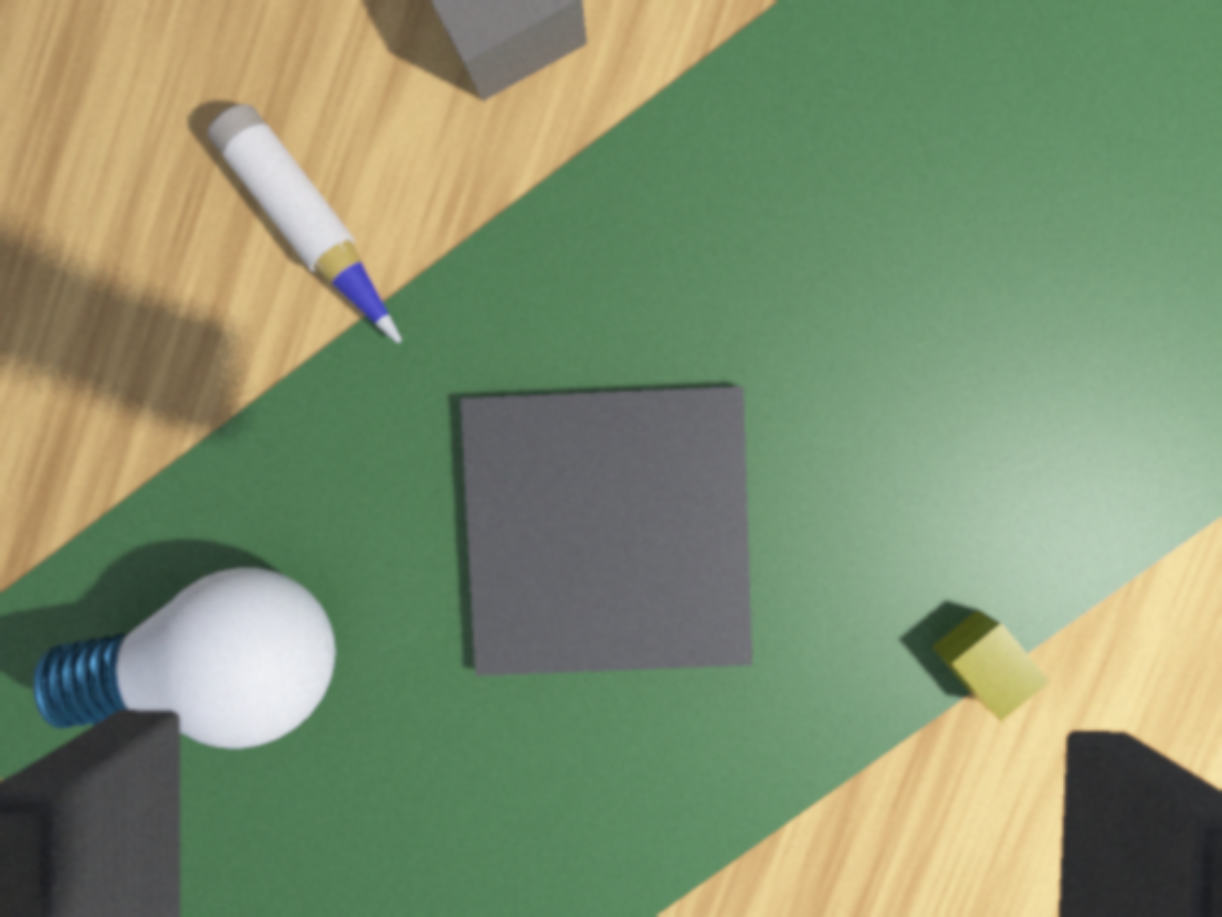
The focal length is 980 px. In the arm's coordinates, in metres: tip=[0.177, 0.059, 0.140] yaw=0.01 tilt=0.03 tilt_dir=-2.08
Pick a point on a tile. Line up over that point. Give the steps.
Tile: pixel (608, 532)
Spot straight below the gripper: (621, 544)
Error right in the picture ~ -0.005 m
Error up in the picture ~ 0.004 m
Picture right, in the arm's axes = (cos(yaw), sin(yaw)) = (cos(0.01), sin(0.01)) = (1.000, 0.010)
Picture up, in the arm's axes = (-sin(yaw), cos(yaw)) = (-0.010, 1.000)
Move = error right * picture right + error up * picture up = -0.005 * (1.000, 0.010) + 0.004 * (-0.010, 1.000) = (-0.005, 0.004) m
Target = tip + move = (0.177, 0.059) + (-0.005, 0.004) = (0.172, 0.063) m
Length of the move = sqrt((-0.005)**2 + 0.004**2) = 0.006 m
Lined up before the move (within 0.02 m)? 0.006 < 0.02, so yes
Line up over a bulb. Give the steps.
Bulb: pixel (203, 661)
Spot straight below the gripper: (621, 544)
Error right in the picture ~ -0.115 m
Error up in the picture ~ -0.028 m
Picture right, in the arm's axes = (cos(yaw), sin(yaw)) = (cos(0.01), sin(0.01)) = (1.000, 0.010)
Picture up, in the arm's axes = (-sin(yaw), cos(yaw)) = (-0.010, 1.000)
Move = error right * picture right + error up * picture up = -0.115 * (1.000, 0.010) + (-0.028) * (-0.010, 1.000) = (-0.115, -0.029) m
Target = tip + move = (0.177, 0.059) + (-0.115, -0.029) = (0.062, 0.030) m
Length of the move = sqrt((-0.115)**2 + (-0.029)**2) = 0.119 m
Lined up before the move (within 0.02 m)? 0.119 >= 0.02, so no
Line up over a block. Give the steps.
Block: pixel (991, 663)
Spot straight below the gripper: (621, 544)
Error right in the picture ~ 0.115 m
Error up in the picture ~ -0.031 m
Picture right, in the arm's axes = (cos(yaw), sin(yaw)) = (cos(0.01), sin(0.01)) = (1.000, 0.010)
Picture up, in the arm's axes = (-sin(yaw), cos(yaw)) = (-0.010, 1.000)
Move = error right * picture right + error up * picture up = 0.115 * (1.000, 0.010) + (-0.031) * (-0.010, 1.000) = (0.115, -0.030) m
Target = tip + move = (0.177, 0.059) + (0.115, -0.030) = (0.292, 0.029) m
Length of the move = sqrt(0.115**2 + (-0.030)**2) = 0.119 m
Lined up before the move (within 0.02 m)? 0.119 >= 0.02, so no
